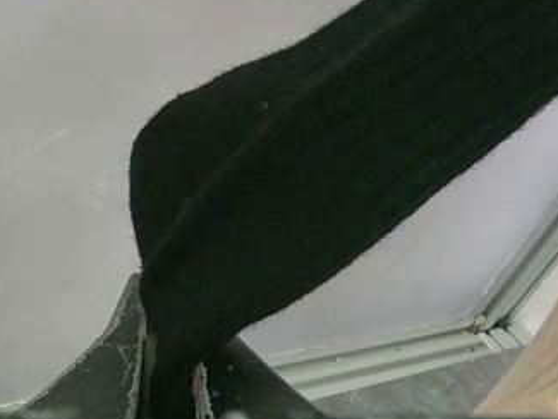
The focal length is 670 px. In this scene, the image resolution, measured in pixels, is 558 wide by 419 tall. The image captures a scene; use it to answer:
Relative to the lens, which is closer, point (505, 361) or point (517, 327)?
point (505, 361)

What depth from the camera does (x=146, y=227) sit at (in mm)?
123

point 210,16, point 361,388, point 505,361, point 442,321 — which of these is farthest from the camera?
point 442,321

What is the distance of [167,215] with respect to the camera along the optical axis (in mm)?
119

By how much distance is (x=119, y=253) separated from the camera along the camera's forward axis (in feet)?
1.50

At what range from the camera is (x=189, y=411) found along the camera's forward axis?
3.28 inches

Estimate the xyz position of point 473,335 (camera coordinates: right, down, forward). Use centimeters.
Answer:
(21.3, 14.1, 78.8)

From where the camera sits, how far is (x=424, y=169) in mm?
96

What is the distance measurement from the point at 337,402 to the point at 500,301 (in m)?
0.30

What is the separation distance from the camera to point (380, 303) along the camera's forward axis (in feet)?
2.26

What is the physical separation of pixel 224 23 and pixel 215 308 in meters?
0.30

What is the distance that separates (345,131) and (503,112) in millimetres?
21

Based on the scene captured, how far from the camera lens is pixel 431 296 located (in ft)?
2.41

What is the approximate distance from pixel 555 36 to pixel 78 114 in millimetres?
317

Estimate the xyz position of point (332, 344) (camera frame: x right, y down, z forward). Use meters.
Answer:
(0.052, 0.136, 0.695)

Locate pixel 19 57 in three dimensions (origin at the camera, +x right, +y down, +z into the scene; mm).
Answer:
(-133, -78, 329)

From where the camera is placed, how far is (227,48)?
15.42 inches

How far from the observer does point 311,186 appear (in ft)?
0.33

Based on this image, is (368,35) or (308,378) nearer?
(368,35)

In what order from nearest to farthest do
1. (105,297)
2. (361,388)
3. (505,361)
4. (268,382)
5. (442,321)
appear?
(268,382) → (105,297) → (361,388) → (505,361) → (442,321)

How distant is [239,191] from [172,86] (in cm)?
30.0

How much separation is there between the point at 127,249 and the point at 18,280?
7.8cm

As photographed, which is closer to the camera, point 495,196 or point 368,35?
point 368,35
